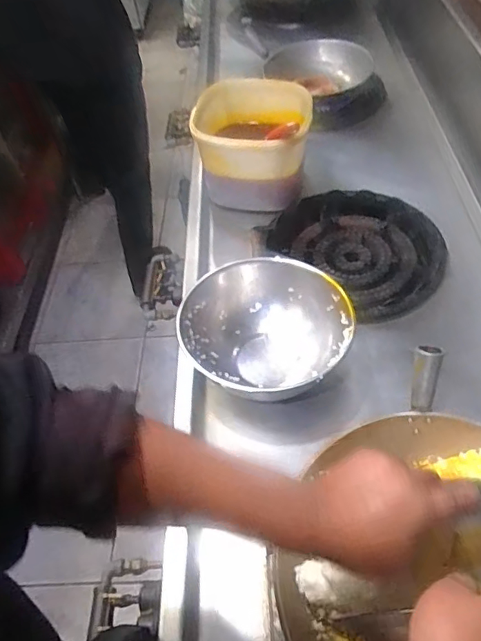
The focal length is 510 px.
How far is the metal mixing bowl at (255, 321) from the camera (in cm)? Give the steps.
Edge pixels: (175, 328), (355, 328)
Actual span ≈ 27.9 cm
Apparent span = 355 - 175 = 180 px
Depth = focal length * actual span / apparent span = 510 * 27.9 / 180 = 79.0 cm
